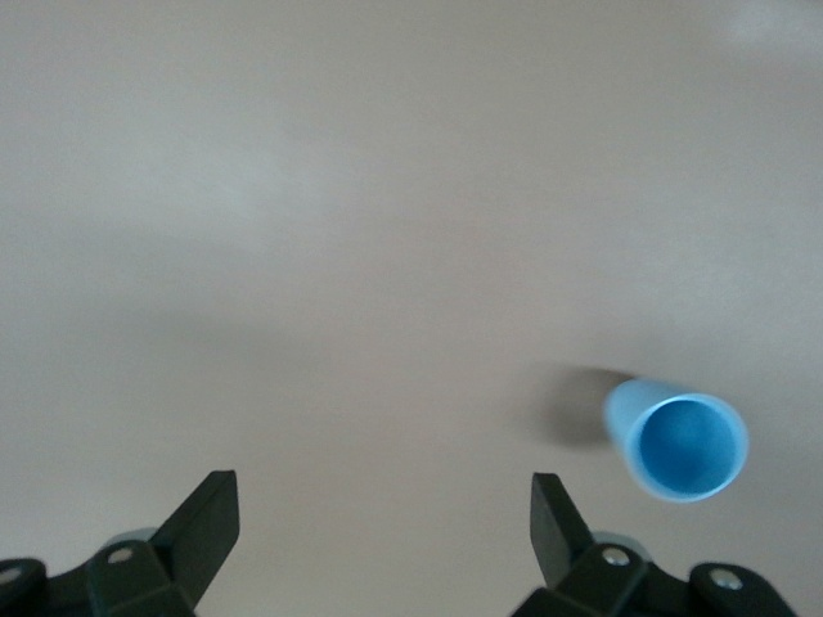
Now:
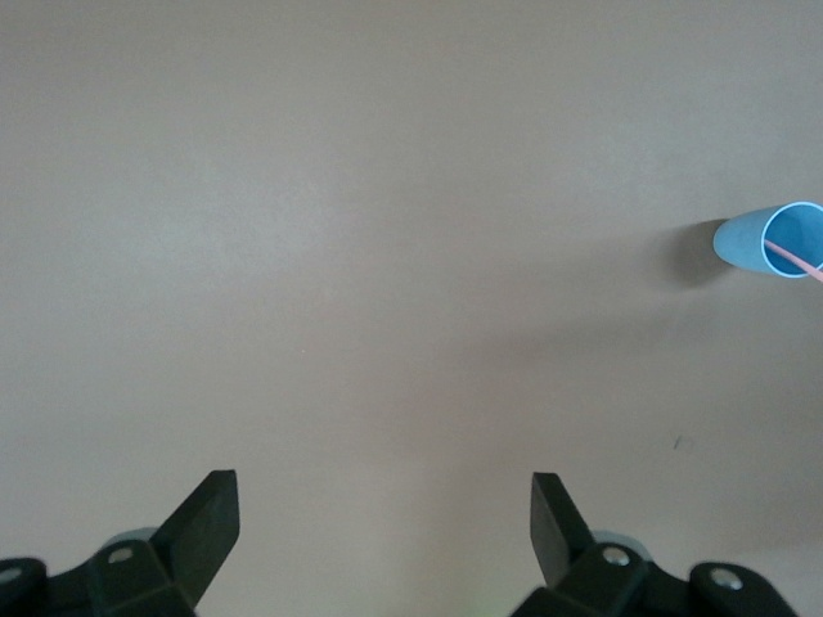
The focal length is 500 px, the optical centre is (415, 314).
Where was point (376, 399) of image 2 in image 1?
[135, 427]
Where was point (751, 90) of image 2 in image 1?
[729, 222]
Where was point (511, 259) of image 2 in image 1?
[348, 322]
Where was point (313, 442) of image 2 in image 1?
[48, 449]
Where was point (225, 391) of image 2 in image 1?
out of view
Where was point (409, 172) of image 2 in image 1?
[259, 171]
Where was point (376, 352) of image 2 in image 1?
[152, 372]
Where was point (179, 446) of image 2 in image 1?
out of view
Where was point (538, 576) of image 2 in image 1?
on the gripper
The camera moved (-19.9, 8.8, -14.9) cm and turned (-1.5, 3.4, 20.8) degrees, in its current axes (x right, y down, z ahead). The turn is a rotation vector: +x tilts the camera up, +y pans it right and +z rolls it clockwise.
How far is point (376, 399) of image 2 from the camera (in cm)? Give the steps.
In image 1: (135, 427)
Lens distortion: small
Without the rotation = (135, 427) rotated by (1.5, -3.4, -20.8) degrees = (156, 517)
Disparity in x = 156 − 376 = -220 px
Pixels from centre = 156 − 415 = -259 px
Depth = (focal length × move right − pixels from centre × move ahead) ÷ disparity = (500 × (-19.9) − (-259) × (-14.9)) ÷ (-220) = (-9950 − 3859.1) ÷ (-220) = -13809.1 ÷ (-220) = 62.8 cm
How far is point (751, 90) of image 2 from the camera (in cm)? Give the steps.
In image 1: (729, 222)
Lens distortion: small
Without the rotation = (729, 222) rotated by (1.5, -3.4, -20.8) degrees = (639, 114)
Disparity in x = 639 − 751 = -112 px
Pixels from centre = 639 − 415 = 224 px
Depth = (focal length × move right − pixels from centre × move ahead) ÷ disparity = (500 × (-19.9) − 224 × (-14.9)) ÷ (-112) = (-9950 − (-3337.6)) ÷ (-112) = -6612.4 ÷ (-112) = 59.0 cm
